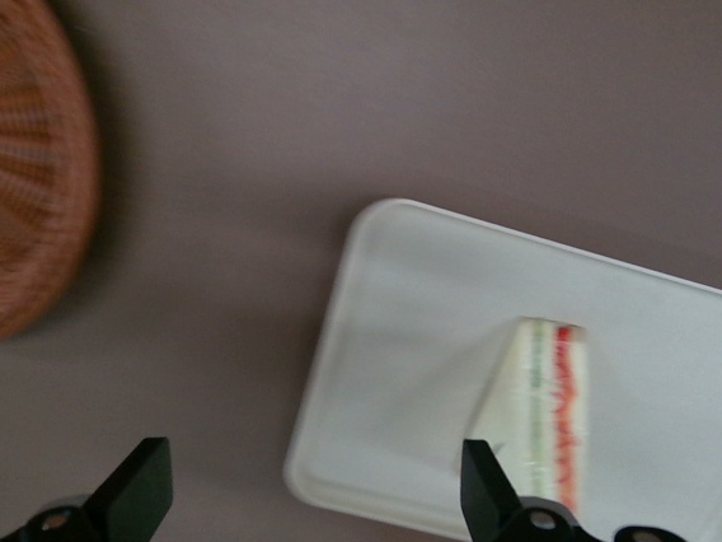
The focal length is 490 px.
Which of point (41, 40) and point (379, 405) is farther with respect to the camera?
point (379, 405)

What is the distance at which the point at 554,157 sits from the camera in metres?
0.34

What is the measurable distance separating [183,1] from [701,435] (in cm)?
49.0

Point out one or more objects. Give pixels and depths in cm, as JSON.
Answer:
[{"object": "basket", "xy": [3, 167], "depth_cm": 33.0}, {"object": "tray", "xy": [417, 304], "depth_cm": 36.5}, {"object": "sandwich", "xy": [545, 406], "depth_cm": 32.5}]

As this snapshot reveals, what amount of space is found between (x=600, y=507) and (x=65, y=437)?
452 millimetres

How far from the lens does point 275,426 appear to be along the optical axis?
396 millimetres

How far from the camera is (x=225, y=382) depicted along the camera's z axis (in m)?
0.39

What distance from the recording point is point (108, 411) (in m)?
0.39

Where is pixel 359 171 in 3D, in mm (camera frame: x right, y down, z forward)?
(-1, -68, 339)

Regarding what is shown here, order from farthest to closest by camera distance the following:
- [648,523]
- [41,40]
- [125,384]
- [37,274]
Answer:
[648,523], [125,384], [37,274], [41,40]

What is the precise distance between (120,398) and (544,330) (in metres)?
0.33

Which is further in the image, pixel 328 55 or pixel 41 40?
pixel 328 55

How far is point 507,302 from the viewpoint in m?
0.36

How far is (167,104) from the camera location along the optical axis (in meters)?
0.33

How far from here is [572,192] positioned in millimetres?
341

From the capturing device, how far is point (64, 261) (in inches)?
11.98

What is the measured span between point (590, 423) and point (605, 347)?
6.5cm

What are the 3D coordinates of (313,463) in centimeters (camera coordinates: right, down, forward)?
(-4.0, 16.0, 40.4)
